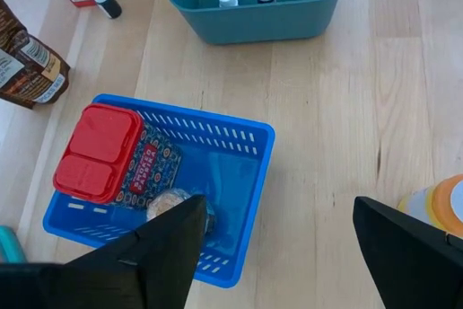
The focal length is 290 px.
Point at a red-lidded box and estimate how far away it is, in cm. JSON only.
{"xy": [118, 163], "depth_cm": 19.0}
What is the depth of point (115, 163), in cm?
19.0
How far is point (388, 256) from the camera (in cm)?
8.2
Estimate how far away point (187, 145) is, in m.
0.272
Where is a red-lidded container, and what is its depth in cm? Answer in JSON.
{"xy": [97, 158], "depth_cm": 19.0}
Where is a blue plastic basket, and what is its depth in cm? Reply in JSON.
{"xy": [224, 142], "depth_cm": 24.6}
